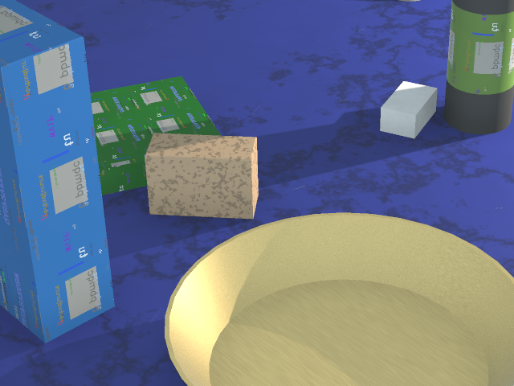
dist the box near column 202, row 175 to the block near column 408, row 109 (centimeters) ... 21.7
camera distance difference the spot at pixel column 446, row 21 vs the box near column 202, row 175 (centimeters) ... 31.6
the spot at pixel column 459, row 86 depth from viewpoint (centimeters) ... 102.9
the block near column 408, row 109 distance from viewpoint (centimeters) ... 103.7
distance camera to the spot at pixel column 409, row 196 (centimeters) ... 96.5
